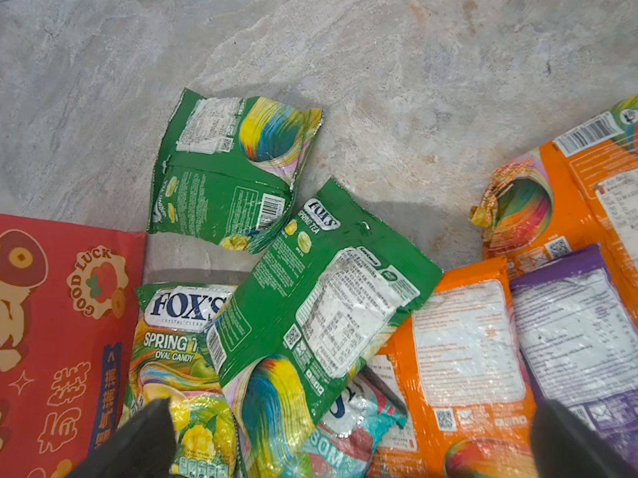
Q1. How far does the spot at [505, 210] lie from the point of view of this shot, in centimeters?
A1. 23.9 centimeters.

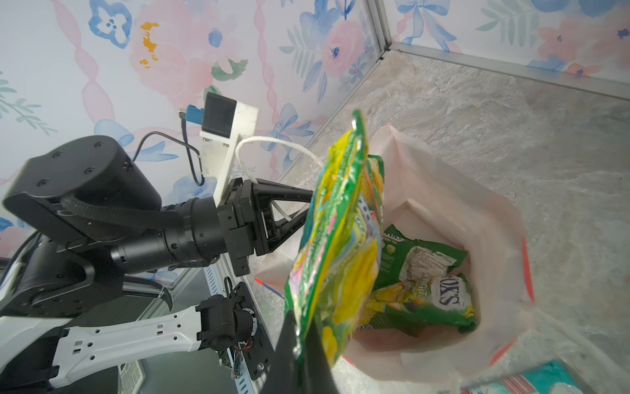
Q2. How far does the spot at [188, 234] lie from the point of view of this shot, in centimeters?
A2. 20.2 centimeters.

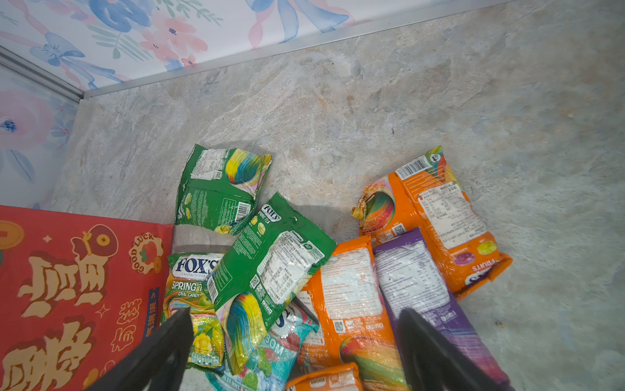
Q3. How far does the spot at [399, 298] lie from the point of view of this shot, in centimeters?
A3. 21.9 centimeters.

